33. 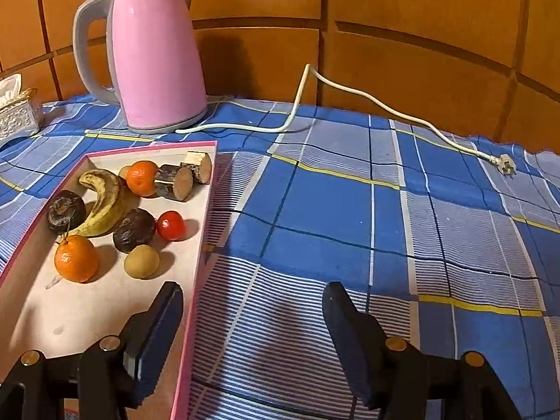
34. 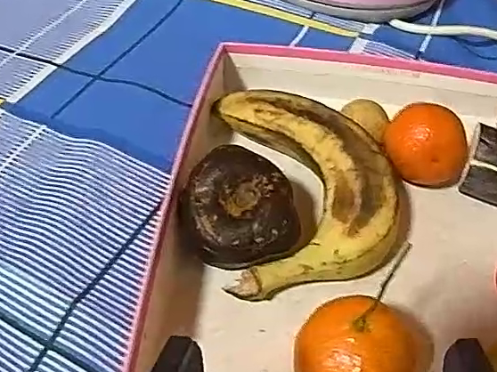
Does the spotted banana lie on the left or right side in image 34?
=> right
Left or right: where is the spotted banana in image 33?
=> left
